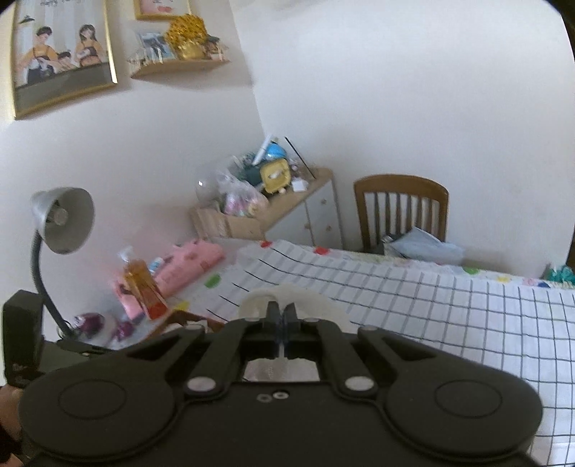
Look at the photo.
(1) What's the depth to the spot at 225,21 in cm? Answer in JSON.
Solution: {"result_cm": 101.4}
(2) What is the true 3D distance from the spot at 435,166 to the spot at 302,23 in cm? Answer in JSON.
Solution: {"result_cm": 90.2}
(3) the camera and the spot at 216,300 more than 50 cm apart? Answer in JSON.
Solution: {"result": true}
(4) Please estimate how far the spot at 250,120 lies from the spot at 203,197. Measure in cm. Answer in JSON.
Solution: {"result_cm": 58.7}
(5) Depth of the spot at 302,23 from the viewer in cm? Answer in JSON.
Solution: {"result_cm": 93.3}
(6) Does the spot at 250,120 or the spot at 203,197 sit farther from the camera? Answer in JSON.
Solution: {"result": "spot at 250,120"}
